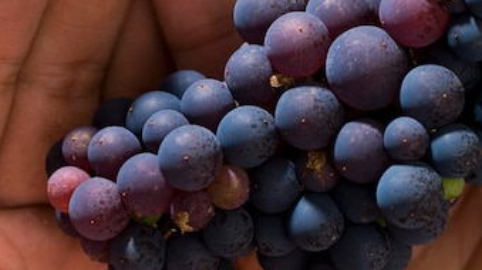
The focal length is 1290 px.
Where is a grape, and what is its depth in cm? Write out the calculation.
Location: (366, 67)
Opposite edges: (354, 27), (376, 110)
Size in the image = √((376 − 354)² + (110 − 27)²) = 86 px
True size ≈ 1.7 cm
Depth = focal length × true size / size in the image = 1290 × 1.7 / 86 = 25.5 cm
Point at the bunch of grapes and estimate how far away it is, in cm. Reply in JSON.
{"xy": [411, 98], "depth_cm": 25.3}
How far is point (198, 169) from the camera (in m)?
0.253
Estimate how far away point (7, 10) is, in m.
0.279
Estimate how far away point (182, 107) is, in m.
0.265
